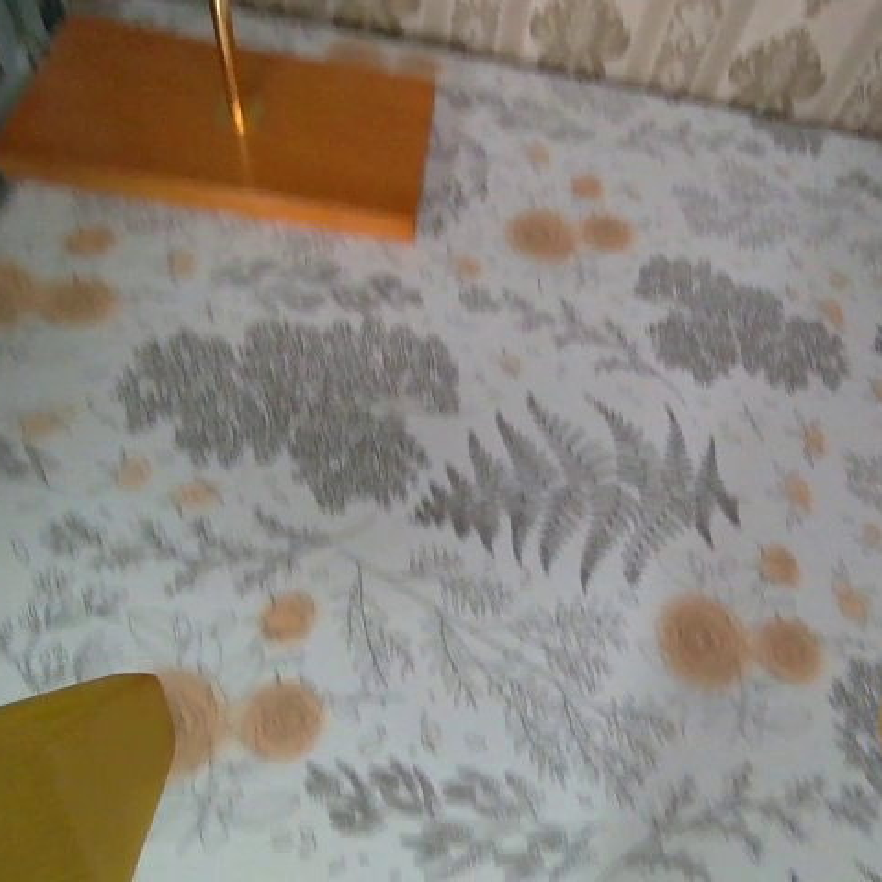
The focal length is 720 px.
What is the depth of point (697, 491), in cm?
34.8
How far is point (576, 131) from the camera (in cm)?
46.3
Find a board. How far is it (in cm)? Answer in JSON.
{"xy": [122, 120], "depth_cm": 37.5}
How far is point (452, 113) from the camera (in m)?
0.451
